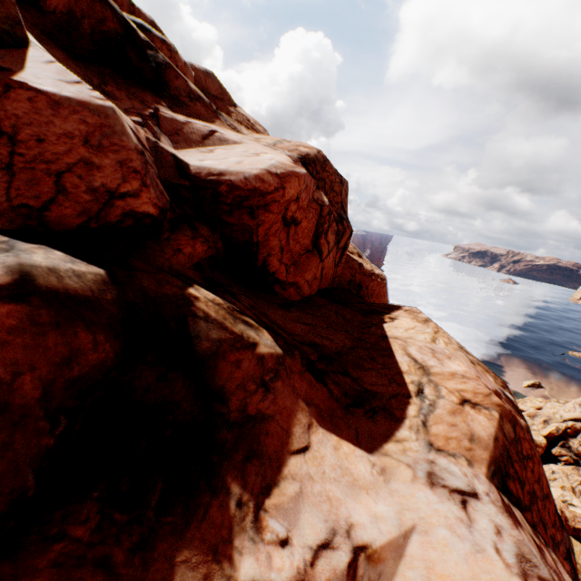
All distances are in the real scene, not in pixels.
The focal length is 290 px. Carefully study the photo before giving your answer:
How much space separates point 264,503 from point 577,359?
7917 cm

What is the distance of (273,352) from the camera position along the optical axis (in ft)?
26.9

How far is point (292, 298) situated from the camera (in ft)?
42.4

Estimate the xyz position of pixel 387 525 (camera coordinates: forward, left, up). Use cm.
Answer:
(621, -207, -501)

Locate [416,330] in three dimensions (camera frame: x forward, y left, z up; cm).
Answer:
(1270, -550, -177)

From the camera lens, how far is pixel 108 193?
25.5 feet

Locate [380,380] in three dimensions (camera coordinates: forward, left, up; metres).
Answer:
(9.83, -3.06, -3.06)

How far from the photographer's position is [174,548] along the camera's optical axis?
4766 millimetres

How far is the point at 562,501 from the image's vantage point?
23.1m

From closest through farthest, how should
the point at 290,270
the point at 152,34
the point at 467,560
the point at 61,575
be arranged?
the point at 61,575
the point at 467,560
the point at 290,270
the point at 152,34

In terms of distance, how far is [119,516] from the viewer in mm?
4762

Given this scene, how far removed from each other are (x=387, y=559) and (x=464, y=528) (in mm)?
2021

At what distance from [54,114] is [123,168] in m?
1.84

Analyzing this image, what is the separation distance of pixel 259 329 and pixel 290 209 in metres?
5.55

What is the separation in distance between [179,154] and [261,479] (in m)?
10.9

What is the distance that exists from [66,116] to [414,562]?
13.0 metres

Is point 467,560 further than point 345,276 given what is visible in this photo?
No

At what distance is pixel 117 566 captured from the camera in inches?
173

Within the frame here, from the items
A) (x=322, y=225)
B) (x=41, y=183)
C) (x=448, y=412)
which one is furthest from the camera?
(x=322, y=225)

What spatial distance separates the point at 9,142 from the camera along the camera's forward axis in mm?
6902

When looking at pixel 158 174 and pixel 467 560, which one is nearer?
pixel 467 560

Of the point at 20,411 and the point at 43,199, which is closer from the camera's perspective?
the point at 20,411

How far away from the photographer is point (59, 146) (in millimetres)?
7312
